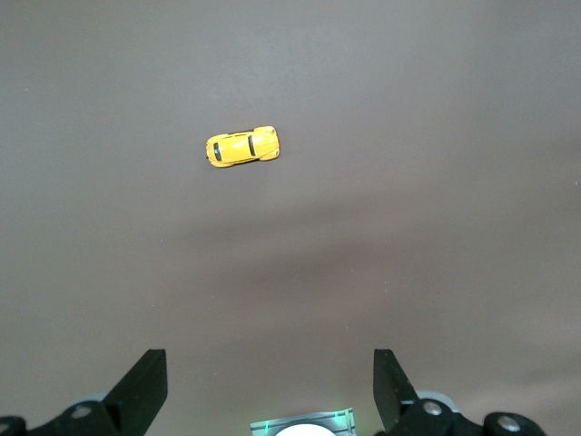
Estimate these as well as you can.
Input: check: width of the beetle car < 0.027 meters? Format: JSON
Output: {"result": false}
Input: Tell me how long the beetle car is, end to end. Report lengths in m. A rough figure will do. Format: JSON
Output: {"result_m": 0.11}
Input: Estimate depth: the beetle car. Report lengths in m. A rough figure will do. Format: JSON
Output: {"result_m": 0.50}
